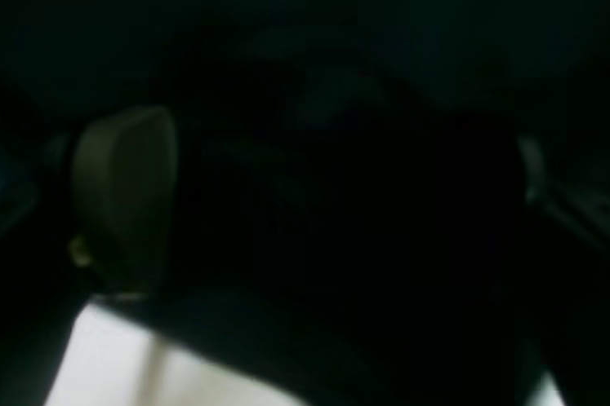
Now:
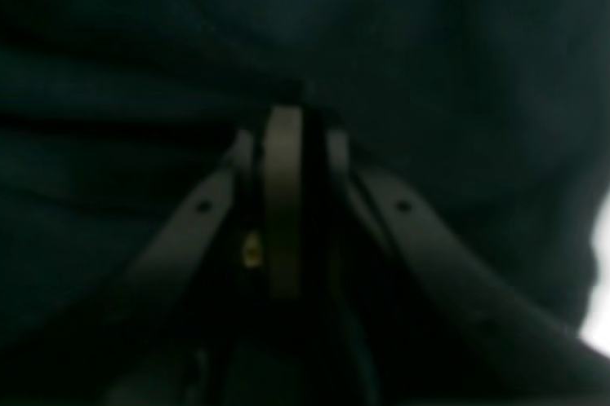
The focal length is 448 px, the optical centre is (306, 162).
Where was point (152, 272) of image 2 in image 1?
on the gripper
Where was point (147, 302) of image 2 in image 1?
on the gripper
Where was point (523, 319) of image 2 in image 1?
on the gripper
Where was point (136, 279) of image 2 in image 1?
on the gripper
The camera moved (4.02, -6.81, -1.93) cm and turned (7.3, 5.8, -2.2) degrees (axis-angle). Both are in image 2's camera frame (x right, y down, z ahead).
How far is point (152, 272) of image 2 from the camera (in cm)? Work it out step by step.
Same point in image 1: it moves with the camera, so can't triangulate
Depth ≈ 6.7 cm
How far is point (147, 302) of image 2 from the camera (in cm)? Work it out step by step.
Same point in image 1: it moves with the camera, so can't triangulate
Depth ≈ 6.0 cm
